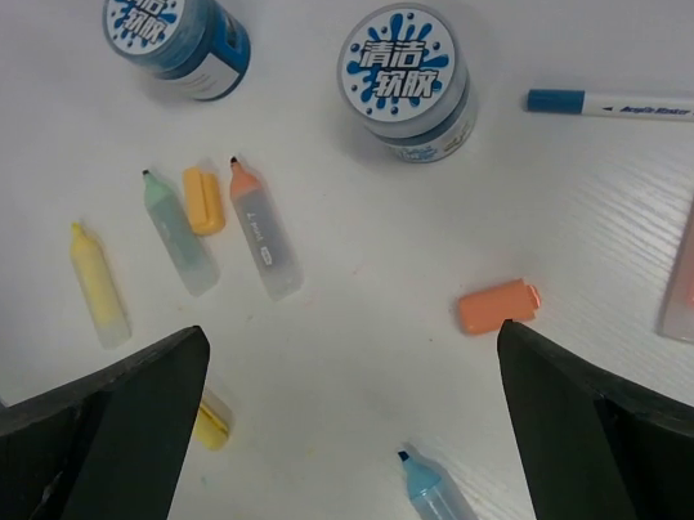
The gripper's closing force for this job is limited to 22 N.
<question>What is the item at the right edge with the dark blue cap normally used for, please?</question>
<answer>Writing or drawing</answer>
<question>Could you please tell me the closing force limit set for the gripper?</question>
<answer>22 N</answer>
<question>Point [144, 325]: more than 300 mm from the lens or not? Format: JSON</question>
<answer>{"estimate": true}</answer>
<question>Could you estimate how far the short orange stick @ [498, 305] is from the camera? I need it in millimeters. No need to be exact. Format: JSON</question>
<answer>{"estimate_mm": 275}</answer>
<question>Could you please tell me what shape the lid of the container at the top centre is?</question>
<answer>The lid is round.</answer>
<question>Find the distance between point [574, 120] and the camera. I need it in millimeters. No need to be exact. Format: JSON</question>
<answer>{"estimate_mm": 284}</answer>
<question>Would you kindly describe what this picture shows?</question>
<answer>Two dark gripper fingers are over a white surface scattered with colourful markers, loose caps and two round blue-and-white containers.</answer>
